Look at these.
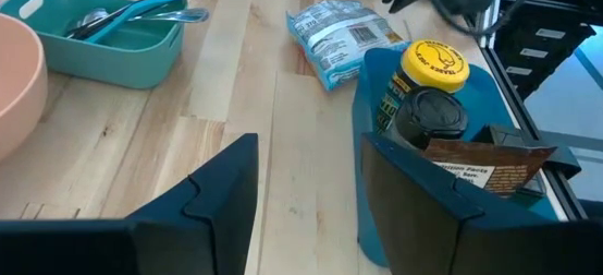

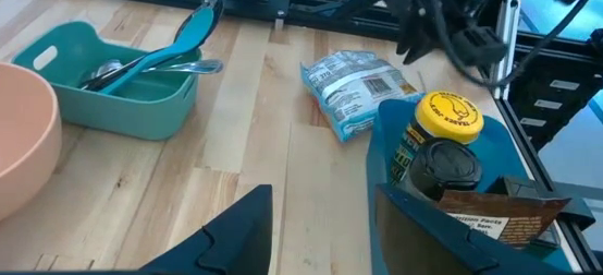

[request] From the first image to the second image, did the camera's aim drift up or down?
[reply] up
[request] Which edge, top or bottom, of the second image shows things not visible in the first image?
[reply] top
